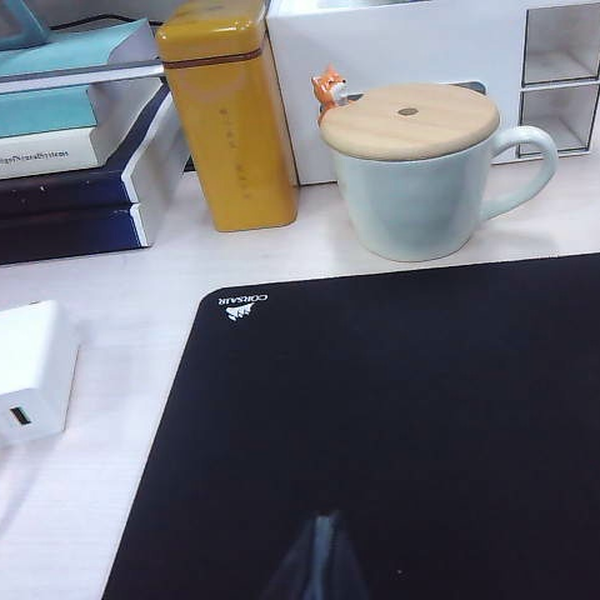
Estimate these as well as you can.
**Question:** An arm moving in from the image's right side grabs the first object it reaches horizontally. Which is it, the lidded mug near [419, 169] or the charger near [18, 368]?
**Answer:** the lidded mug

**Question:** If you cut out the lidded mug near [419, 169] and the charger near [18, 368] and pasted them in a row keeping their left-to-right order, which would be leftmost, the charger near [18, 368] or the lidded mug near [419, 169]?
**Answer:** the charger

